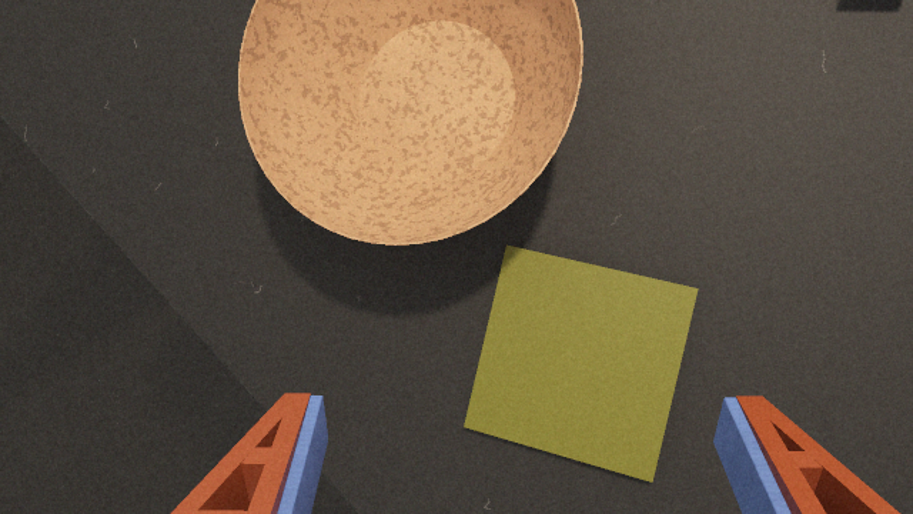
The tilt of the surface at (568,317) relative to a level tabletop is 0°.
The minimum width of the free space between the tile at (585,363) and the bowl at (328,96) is 1.4 inches.
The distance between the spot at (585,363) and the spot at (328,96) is 8.0 inches.
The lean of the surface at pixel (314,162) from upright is 34°.
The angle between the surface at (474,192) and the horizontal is 51°.
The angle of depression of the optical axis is 77°.
